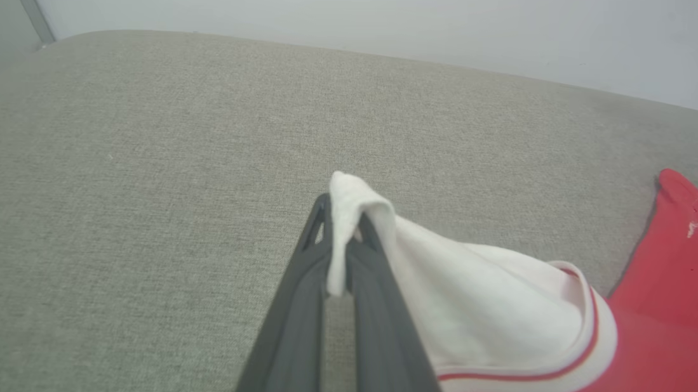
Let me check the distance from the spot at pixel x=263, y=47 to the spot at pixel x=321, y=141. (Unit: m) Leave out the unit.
0.215
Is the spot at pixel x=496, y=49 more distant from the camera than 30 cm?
yep
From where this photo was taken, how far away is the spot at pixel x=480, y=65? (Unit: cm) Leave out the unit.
59.3
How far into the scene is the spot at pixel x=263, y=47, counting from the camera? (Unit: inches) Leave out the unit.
15.5
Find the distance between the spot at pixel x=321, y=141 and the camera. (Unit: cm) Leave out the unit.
26.4
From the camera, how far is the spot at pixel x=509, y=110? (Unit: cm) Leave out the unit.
34.0
